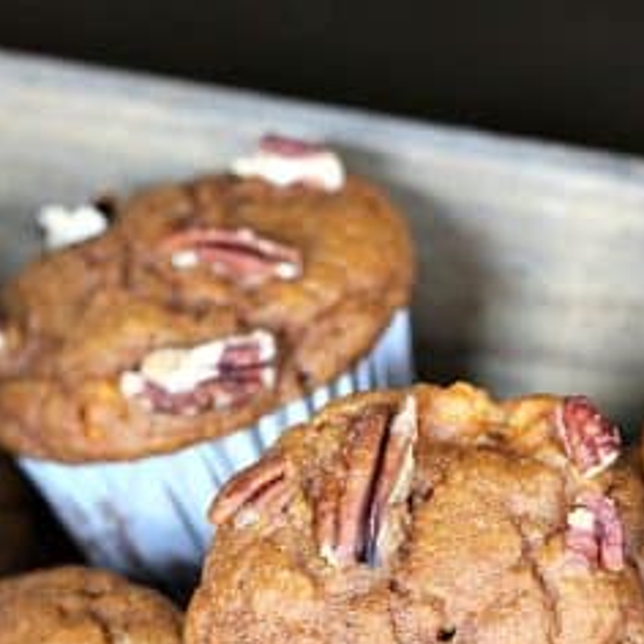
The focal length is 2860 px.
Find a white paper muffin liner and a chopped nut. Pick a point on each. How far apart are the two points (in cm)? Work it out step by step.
White paper muffin liner: at (189, 478), depth ≈ 44.6 cm
Chopped nut: at (203, 375), depth ≈ 43.2 cm
Offset in the image plane ≈ 1.6 cm
Depth offset = 44.6 − 43.2 = 1.4 cm
Total distance = √(offset in the image plane² + depth offset²) = √(1.6² + 1.4²) = 2.1 cm
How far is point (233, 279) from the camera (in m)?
0.446
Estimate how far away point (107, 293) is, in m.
0.453
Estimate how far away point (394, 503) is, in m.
0.390
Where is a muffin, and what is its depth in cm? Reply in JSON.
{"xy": [446, 637], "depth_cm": 38.7}
